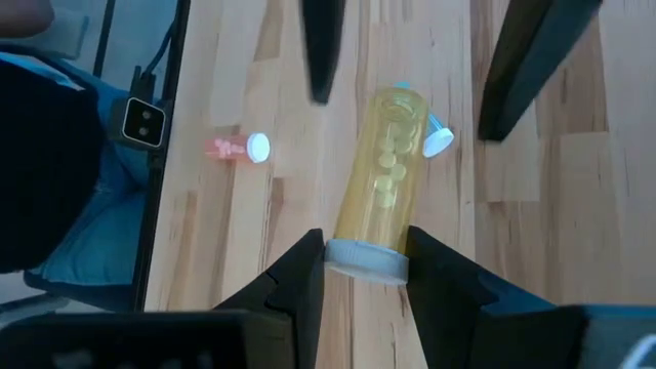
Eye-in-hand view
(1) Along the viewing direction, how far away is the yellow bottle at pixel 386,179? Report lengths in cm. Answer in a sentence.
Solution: Its depth is about 9.8cm.
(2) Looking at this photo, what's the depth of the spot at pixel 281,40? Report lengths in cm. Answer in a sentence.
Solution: It's 34.3cm away.
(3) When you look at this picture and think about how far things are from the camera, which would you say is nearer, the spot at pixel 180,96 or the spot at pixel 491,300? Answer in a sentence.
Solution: It's the spot at pixel 491,300.
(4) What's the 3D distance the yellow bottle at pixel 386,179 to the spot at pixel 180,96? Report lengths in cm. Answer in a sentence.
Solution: They're about 35.4cm apart.
